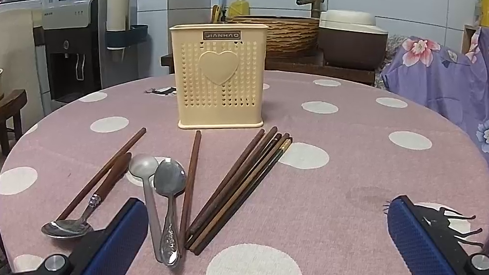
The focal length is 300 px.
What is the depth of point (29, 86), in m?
0.935
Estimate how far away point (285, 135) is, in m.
0.425
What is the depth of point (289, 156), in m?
0.378
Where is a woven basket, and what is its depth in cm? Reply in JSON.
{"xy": [290, 36], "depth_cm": 101.7}
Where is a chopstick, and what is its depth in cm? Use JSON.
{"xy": [92, 183], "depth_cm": 28.7}
